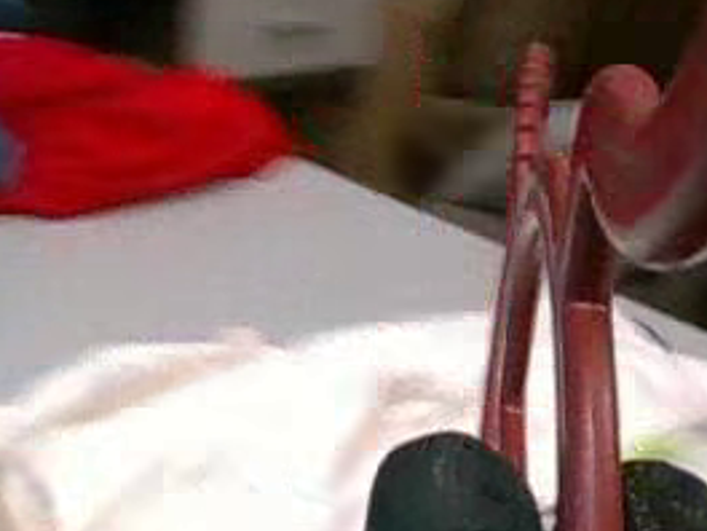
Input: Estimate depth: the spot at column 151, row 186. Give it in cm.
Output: 78.9 centimetres
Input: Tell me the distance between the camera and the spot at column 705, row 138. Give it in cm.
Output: 6.1 centimetres
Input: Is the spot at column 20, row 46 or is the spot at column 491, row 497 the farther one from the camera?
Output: the spot at column 20, row 46
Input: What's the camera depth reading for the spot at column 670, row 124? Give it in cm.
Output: 6.3 centimetres
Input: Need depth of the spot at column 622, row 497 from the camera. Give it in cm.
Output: 7.7 centimetres
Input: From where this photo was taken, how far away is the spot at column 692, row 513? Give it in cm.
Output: 7.7 centimetres
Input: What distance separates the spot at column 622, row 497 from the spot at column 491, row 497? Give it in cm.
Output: 1.0 centimetres
